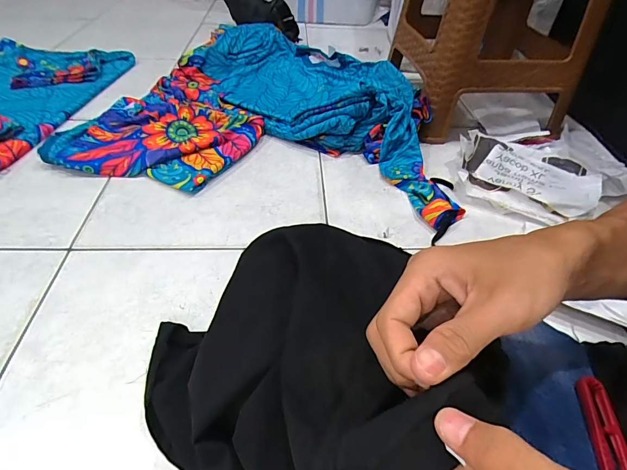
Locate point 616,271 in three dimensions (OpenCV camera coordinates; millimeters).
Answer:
(215, 26, 266)

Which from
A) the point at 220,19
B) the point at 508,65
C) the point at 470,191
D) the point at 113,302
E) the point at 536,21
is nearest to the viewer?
the point at 113,302

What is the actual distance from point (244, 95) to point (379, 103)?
329 millimetres

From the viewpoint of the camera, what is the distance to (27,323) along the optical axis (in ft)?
1.585

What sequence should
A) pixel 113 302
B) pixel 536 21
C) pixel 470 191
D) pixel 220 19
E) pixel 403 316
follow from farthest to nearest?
1. pixel 220 19
2. pixel 536 21
3. pixel 470 191
4. pixel 113 302
5. pixel 403 316

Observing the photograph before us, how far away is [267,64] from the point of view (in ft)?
3.247

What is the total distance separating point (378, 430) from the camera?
187 mm

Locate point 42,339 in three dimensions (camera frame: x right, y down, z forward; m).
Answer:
(-0.339, 0.131, 0.470)

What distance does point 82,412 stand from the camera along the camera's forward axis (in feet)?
1.356

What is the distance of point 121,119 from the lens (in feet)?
2.469

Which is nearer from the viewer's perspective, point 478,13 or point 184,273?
point 184,273

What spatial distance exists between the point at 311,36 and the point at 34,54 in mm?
940

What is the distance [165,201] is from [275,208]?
191mm

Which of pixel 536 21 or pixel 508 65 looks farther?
pixel 536 21

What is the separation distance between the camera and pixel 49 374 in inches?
17.32

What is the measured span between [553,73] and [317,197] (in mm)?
565

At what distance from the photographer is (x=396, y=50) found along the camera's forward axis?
962 mm

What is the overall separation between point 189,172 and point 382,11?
151.4 cm

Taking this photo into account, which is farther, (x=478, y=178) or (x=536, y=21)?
(x=536, y=21)

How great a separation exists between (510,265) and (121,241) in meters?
0.553

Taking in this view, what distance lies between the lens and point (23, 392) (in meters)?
0.424

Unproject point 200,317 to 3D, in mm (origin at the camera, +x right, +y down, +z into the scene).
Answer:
(-151, 110, 500)

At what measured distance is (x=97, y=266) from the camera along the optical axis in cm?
55.2
